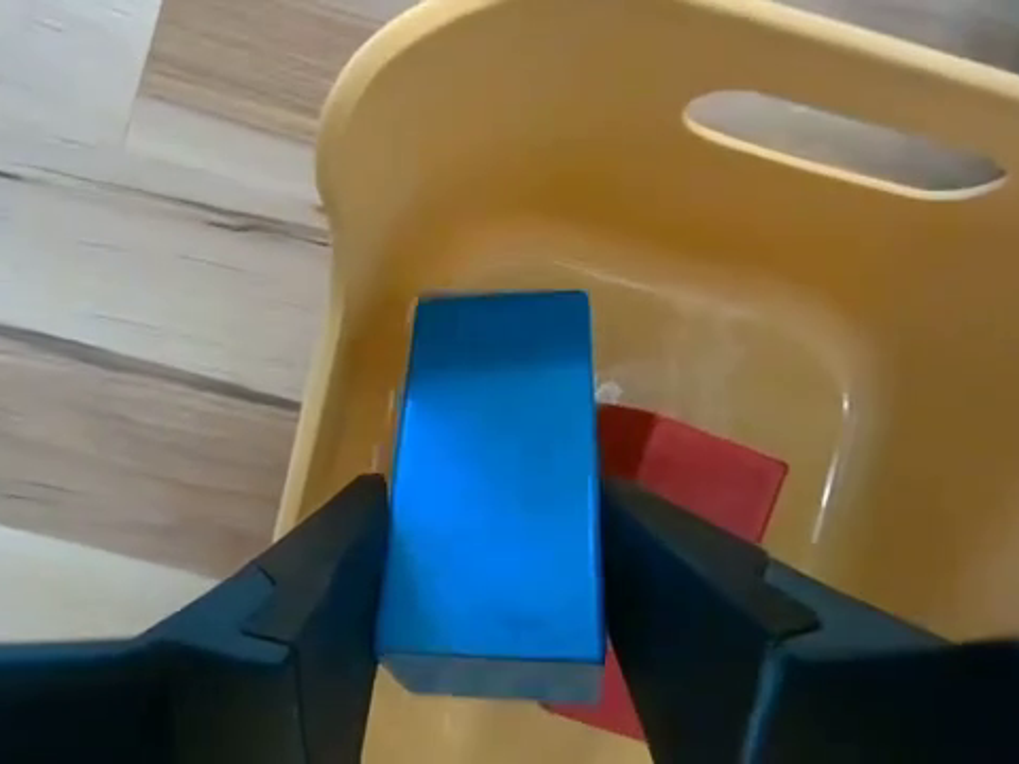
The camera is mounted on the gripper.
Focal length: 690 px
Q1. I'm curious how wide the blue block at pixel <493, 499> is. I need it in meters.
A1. My estimate is 0.028 m.

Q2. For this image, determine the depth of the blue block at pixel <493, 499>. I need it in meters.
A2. I'd say 0.092 m.

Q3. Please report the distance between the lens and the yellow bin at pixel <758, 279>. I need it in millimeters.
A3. 153 mm, roughly.

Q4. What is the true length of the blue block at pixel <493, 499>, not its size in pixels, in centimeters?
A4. My estimate is 5.8 cm.

